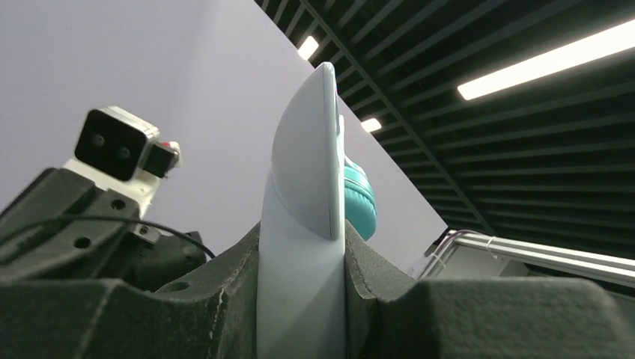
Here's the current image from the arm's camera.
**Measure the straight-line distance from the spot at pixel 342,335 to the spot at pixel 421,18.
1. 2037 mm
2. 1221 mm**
1.

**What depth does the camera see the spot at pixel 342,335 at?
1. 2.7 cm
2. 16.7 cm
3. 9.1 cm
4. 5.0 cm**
3.

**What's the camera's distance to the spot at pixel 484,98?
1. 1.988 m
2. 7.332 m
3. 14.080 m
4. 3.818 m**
1.

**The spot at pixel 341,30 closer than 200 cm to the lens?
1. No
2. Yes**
1.

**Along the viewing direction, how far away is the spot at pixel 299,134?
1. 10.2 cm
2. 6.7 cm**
1.

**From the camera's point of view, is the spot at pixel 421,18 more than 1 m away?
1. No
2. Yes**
2.

